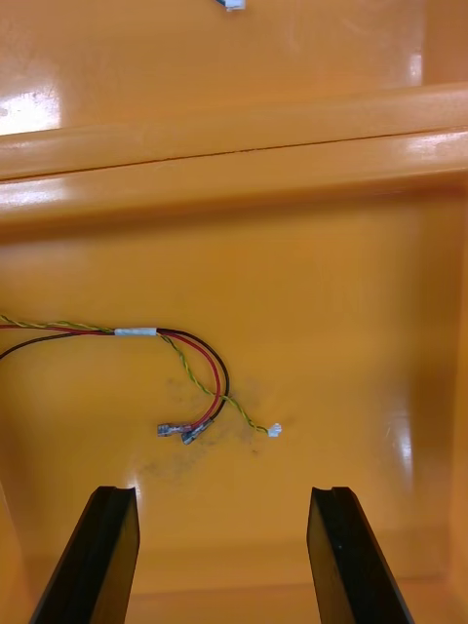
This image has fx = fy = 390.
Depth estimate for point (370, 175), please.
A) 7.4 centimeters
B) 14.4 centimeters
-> B
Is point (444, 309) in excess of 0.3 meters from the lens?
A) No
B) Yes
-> A
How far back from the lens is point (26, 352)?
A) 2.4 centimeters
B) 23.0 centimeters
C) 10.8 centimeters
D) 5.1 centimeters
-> B
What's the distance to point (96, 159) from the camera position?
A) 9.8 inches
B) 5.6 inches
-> B
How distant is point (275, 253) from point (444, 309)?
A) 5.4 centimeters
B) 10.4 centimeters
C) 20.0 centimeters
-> B
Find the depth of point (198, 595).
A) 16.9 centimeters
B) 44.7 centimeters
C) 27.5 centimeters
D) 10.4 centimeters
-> C
